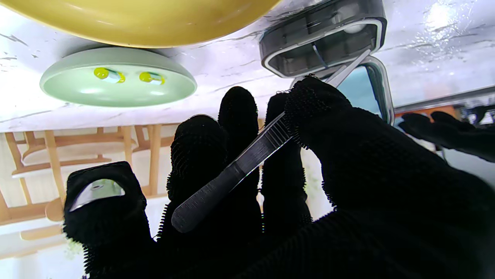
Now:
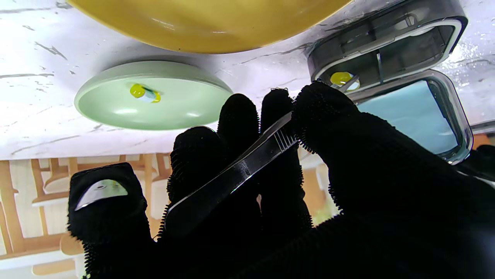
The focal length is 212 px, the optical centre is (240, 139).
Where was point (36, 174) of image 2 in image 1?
[12, 147]
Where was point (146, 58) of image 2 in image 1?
[105, 43]
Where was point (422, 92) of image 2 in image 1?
[361, 76]
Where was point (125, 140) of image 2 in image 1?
[99, 114]
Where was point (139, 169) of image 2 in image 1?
[118, 140]
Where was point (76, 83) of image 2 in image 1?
[40, 65]
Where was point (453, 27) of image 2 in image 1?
[375, 25]
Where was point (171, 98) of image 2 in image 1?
[136, 78]
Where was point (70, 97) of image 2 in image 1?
[34, 78]
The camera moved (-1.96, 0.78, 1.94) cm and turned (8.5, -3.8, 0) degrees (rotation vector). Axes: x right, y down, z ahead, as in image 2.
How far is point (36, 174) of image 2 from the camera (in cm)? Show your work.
Same point in image 1: (12, 147)
Lens distortion: too large to triangulate
Depth by eye ≈ 36.6 cm
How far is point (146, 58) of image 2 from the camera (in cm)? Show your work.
Same point in image 1: (105, 43)
Lens distortion: small
Without the rotation = (105, 43) rotated by (-8.5, 3.8, 0) degrees = (130, 82)
Shift in y = 82 − 58 = 24 px
Pixels from centre = 82 − 139 = -57 px
Depth = (focal length × move down − pixels from centre × move ahead) / shift = (212 × 0.78 − (-57) × 1.94) / 24 = (165.36 − (-110.58)) / 24 = 275.94 / 24 = 11.5 cm
